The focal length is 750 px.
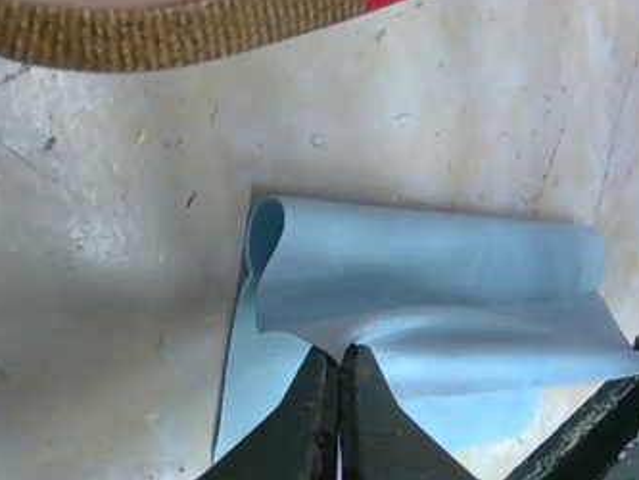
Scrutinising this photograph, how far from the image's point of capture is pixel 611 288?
0.272 metres

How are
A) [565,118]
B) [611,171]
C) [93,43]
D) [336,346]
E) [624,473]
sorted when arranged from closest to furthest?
[93,43], [336,346], [565,118], [611,171], [624,473]

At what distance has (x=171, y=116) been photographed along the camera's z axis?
5.30 inches

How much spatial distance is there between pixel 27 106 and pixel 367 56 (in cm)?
7.6

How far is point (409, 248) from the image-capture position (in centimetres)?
17.9

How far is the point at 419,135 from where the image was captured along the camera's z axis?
0.182 m

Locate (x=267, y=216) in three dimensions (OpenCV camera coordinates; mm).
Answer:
(-10, -5, 151)

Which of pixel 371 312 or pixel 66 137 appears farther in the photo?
pixel 371 312

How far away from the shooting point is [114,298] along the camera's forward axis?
13.3 centimetres

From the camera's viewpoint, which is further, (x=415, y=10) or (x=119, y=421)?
(x=415, y=10)

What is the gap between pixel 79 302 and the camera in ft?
0.422

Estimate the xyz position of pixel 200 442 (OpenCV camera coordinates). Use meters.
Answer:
(-0.024, 0.041, 0.152)

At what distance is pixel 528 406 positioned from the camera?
9.44 inches

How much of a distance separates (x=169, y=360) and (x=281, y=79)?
59 mm

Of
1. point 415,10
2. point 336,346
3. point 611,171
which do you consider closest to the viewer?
point 336,346

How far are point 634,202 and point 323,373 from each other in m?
0.189

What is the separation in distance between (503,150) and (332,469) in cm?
13.8

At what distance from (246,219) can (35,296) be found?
0.144 ft

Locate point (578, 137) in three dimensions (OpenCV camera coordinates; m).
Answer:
(0.081, -0.032, 0.234)

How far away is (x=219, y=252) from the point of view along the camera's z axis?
0.483 ft

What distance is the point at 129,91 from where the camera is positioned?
5.04 inches

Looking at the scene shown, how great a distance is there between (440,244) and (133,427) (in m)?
0.087
